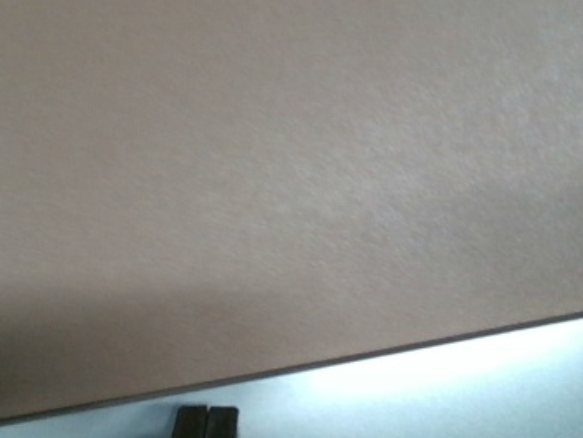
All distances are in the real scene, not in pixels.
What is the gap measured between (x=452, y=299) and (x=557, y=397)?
0.042 metres

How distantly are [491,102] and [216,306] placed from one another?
107 millimetres

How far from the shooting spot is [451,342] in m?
0.195

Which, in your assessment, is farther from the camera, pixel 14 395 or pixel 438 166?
pixel 438 166

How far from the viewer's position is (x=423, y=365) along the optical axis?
193mm

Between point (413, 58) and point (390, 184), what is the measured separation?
4.1cm

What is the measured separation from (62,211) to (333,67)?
9.3 cm

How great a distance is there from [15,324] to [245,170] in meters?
0.081

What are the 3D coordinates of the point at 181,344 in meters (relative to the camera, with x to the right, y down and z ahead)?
(-0.032, 0.036, 0.187)

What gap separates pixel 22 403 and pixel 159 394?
0.039 meters

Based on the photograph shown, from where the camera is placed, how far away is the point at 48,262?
18.3 cm

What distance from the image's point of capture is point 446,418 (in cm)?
19.3

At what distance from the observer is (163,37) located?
7.55 inches

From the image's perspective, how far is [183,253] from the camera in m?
0.189

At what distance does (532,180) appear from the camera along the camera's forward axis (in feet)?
0.678

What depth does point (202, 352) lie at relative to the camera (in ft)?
0.616

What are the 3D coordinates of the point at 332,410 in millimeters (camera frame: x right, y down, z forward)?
(11, 55, 187)

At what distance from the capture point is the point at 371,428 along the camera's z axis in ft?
0.619

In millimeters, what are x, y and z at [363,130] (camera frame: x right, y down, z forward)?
(22, -27, 199)
